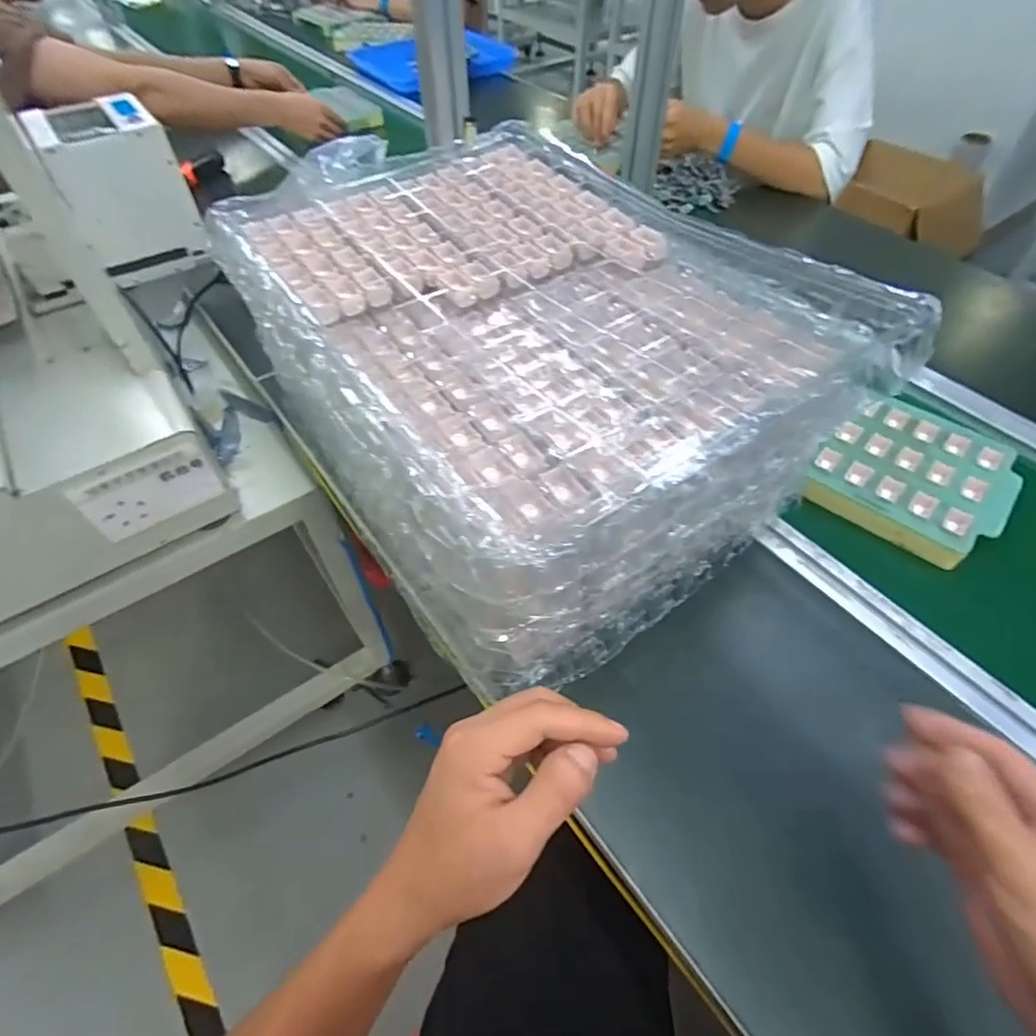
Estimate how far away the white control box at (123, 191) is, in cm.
68.2
